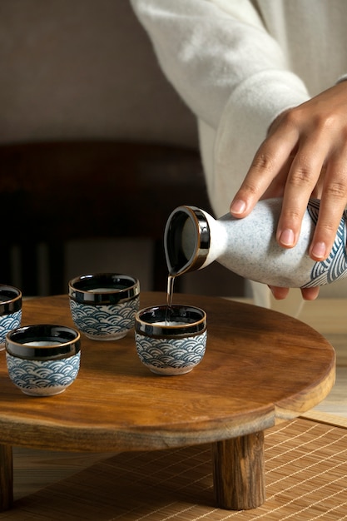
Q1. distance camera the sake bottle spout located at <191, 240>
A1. Somewhere near 36.6 inches.

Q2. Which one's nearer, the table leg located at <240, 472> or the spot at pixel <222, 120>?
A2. Going with the table leg located at <240, 472>.

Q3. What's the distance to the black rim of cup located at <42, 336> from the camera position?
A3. Its depth is about 35.2 inches.

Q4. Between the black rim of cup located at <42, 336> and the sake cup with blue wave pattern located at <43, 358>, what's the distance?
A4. About 2.1 inches.

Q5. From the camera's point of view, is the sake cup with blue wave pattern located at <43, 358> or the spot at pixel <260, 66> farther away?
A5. The spot at pixel <260, 66>, by depth.

